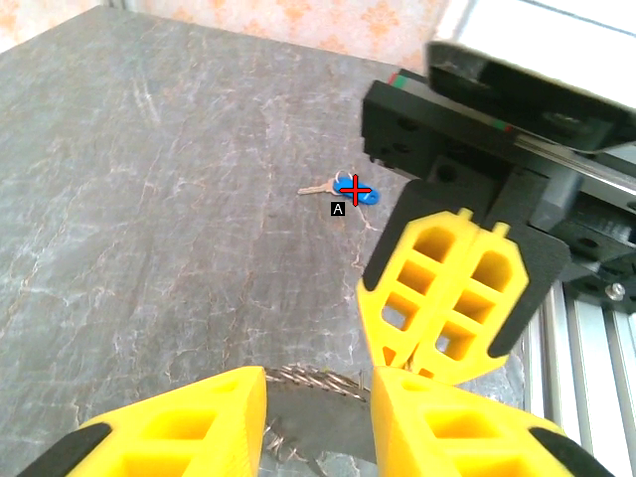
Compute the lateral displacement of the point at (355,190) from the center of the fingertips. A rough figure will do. Roughly 36mm right for the point at (355,190).
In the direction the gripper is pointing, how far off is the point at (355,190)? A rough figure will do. 306mm.
